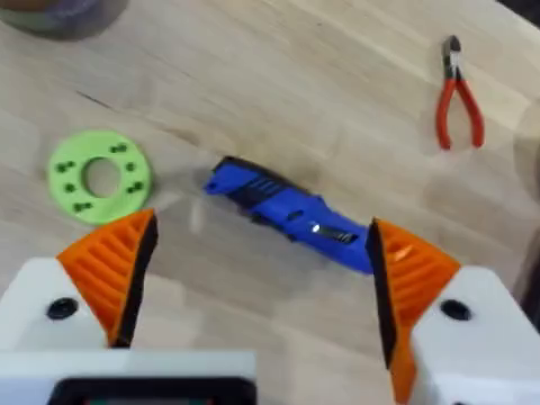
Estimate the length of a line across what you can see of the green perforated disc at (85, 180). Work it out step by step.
Real size ≈ 8.8 cm
Edge pixels: (52, 194), (144, 157)
Size in pixels = √((144 − 52)² + (194 − 157)²) = 99 px
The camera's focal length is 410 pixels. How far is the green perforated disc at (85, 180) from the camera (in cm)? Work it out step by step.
Distance = focal length × real size / size in pixels = 410 × 8.8 / 99 = 36.4 cm
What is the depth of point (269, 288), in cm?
43.9
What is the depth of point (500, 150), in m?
0.501
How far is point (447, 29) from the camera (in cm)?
48.3
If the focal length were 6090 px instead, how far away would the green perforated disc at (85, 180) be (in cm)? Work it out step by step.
Distance = focal length × real size / size in pixels = 6090 × 8.8 / 99 = 541.3 cm
